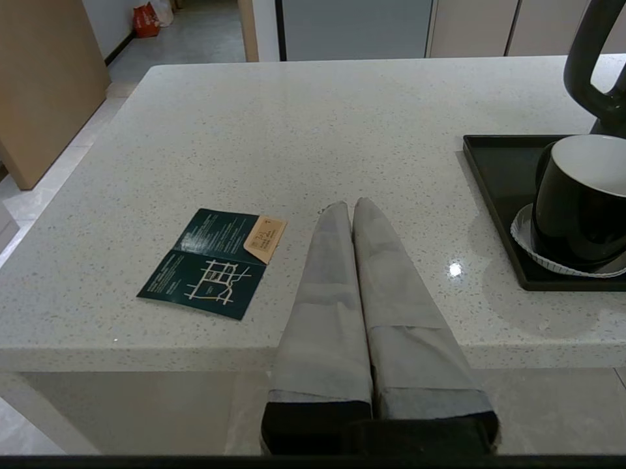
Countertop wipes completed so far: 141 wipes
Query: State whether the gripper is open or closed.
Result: The gripper is closed, or very nearly so.
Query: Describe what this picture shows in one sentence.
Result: A gripper with two grey, cloth-like fingers reaches over a speckled white countertop that holds a folded dark green leaflet and a black tray with a dark cup on it.
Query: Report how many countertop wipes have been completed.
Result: 141 wipes
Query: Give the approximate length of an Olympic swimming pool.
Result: 50 metres
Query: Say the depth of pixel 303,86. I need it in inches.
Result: Around 26.7 in.
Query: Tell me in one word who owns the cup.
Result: Unknown
